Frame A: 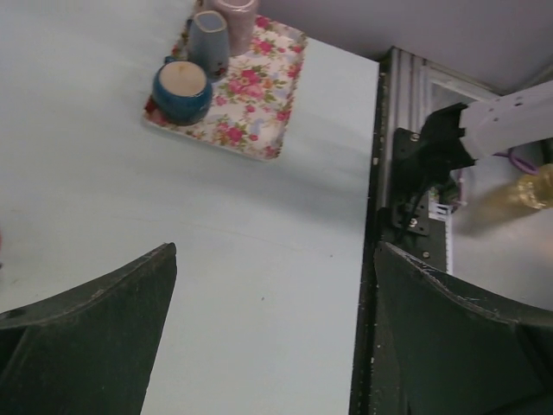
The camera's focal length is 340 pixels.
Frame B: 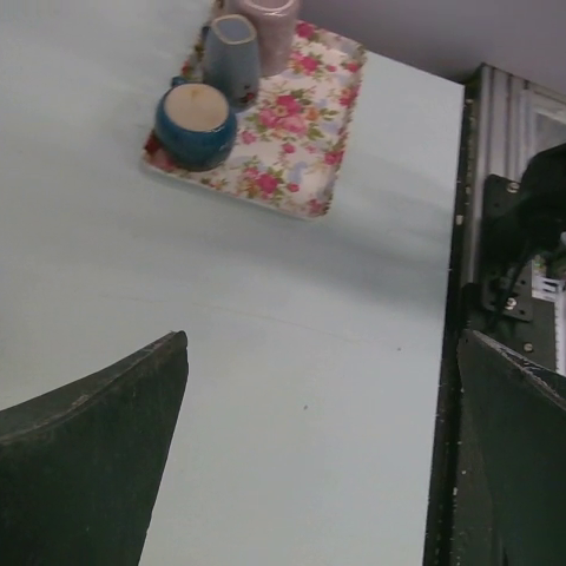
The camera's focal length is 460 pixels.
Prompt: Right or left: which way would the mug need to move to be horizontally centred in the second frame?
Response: Right.

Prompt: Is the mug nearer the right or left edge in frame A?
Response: Left.

